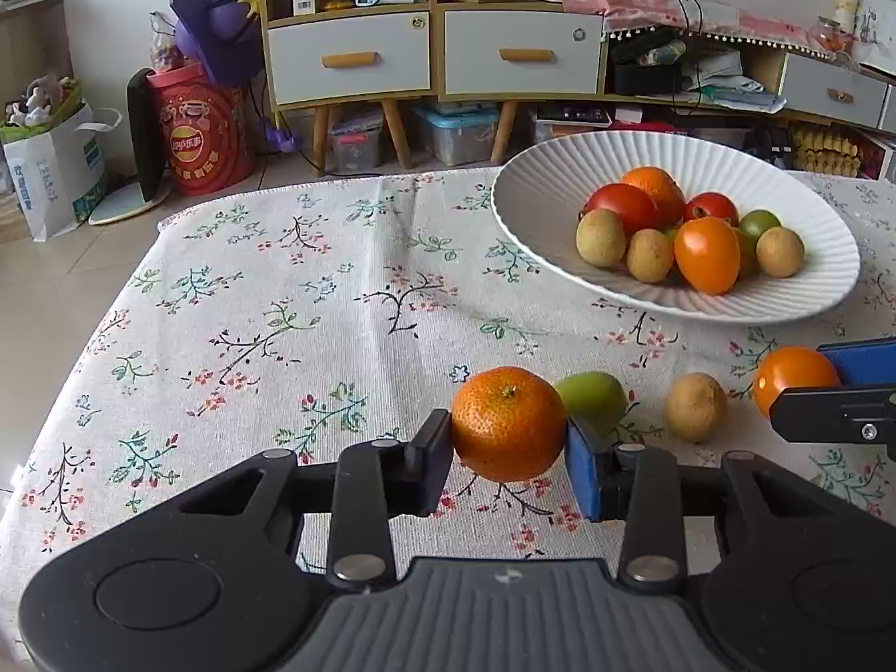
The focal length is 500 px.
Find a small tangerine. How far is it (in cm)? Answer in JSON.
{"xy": [508, 422], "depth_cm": 13.9}
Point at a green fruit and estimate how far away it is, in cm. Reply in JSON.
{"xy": [592, 394], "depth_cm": 17.7}
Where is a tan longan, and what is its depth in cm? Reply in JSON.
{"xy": [696, 405], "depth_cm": 17.8}
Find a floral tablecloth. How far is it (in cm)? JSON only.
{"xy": [287, 319], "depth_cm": 23.9}
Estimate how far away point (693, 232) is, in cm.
22.1
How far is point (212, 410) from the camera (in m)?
0.190
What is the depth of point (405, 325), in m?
0.234
